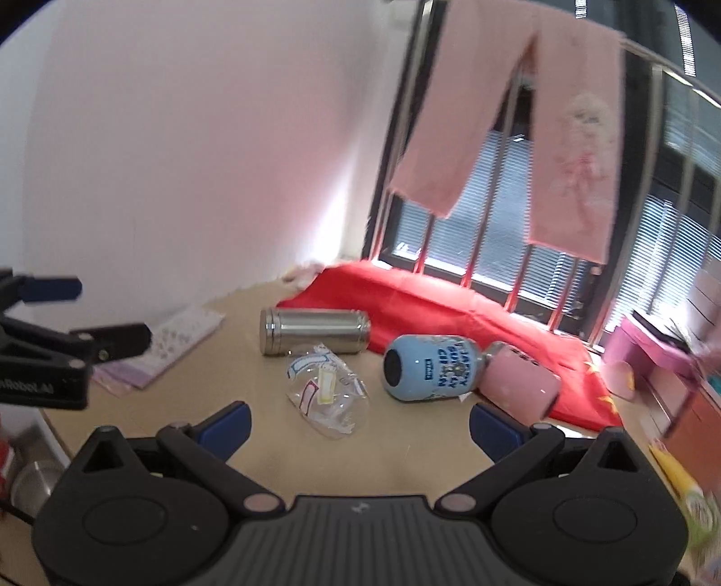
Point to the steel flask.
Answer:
313,331
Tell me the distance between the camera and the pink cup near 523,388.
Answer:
Approx. 0.389 meters.
